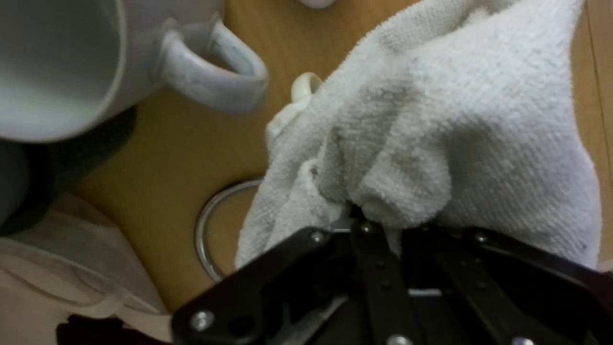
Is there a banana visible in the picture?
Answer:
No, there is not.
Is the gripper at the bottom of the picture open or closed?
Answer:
The gripper appears to be closed on the fabric.
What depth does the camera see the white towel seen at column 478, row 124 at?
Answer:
About 3.7 inches
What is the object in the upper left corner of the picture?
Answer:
A white mug.
